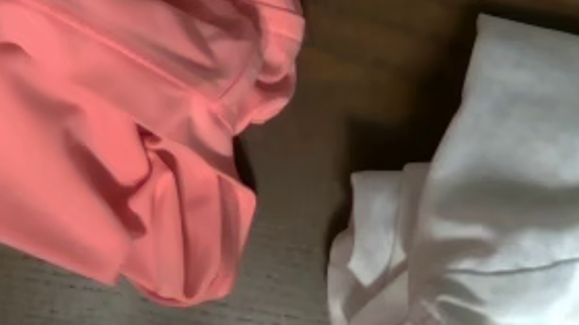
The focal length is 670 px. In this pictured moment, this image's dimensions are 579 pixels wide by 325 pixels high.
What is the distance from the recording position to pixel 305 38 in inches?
9.70

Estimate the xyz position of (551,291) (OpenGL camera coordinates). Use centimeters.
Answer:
(8.8, -4.4, -23.7)

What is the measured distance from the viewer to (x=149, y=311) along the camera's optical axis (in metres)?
0.265

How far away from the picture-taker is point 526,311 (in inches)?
9.33

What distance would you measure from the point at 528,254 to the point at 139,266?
13.5 centimetres

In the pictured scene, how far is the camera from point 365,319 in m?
0.248

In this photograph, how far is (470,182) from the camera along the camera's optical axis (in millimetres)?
241

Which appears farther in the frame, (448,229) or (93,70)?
(448,229)

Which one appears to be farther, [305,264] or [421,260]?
[305,264]

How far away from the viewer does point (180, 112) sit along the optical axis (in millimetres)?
199

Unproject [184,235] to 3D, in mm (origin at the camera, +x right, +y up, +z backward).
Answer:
(-38, -26, -241)

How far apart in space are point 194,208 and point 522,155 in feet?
0.380

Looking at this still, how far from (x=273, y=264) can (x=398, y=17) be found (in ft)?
0.345

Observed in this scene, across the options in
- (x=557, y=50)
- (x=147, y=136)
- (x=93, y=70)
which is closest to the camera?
(x=93, y=70)

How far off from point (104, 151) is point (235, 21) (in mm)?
61

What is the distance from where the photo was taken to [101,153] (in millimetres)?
217

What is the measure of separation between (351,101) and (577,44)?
0.080 meters

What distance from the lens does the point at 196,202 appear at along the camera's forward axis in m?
0.237

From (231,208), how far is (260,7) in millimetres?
73

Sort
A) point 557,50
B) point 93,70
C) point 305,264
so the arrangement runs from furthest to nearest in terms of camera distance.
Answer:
point 305,264 → point 557,50 → point 93,70

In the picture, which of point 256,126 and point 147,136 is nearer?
point 147,136

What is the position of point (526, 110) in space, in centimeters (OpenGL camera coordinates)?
(8.1, 1.8, -24.0)

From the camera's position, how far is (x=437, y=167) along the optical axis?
24.1 cm
